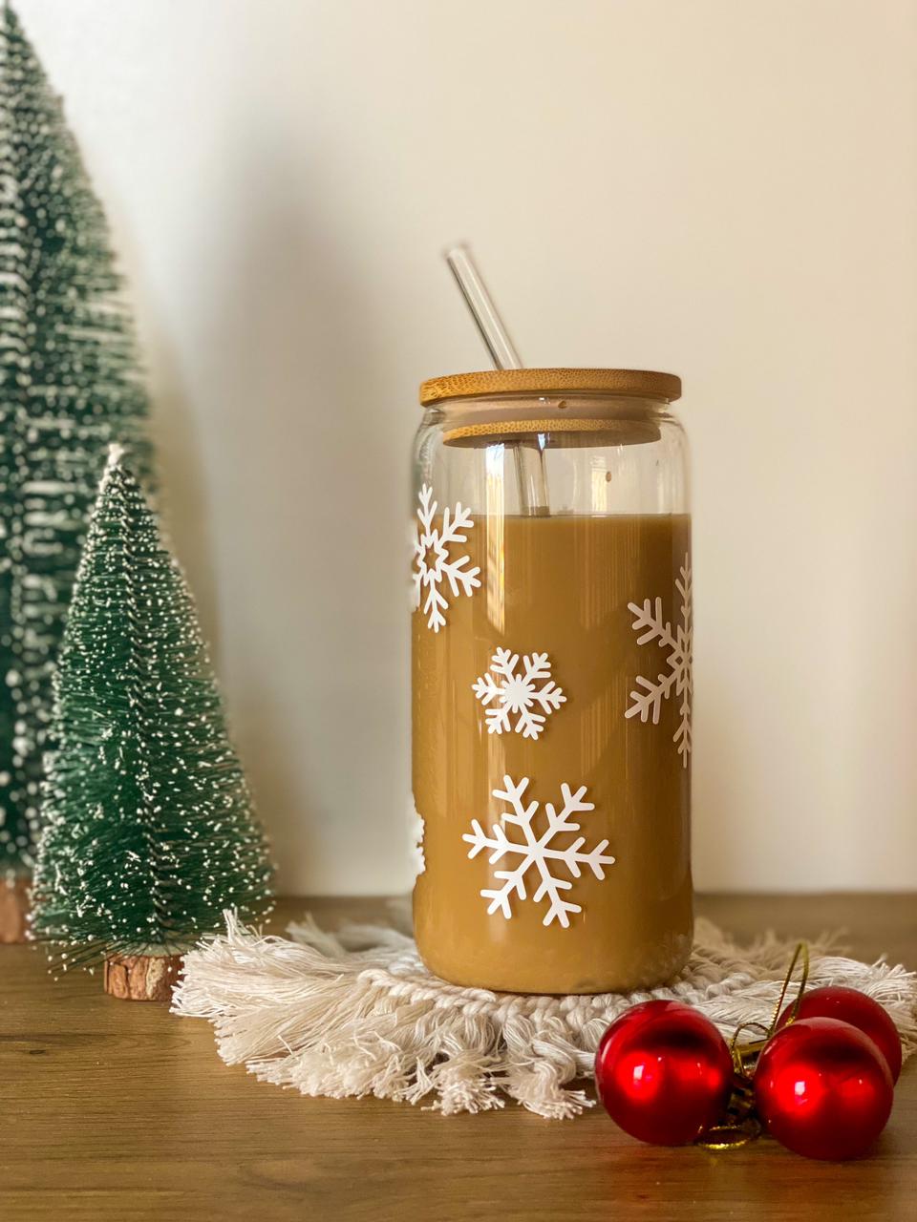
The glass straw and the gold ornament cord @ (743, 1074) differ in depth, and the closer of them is the gold ornament cord.
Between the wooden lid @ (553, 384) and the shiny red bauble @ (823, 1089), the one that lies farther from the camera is the wooden lid.
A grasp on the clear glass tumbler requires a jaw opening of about 66 mm.
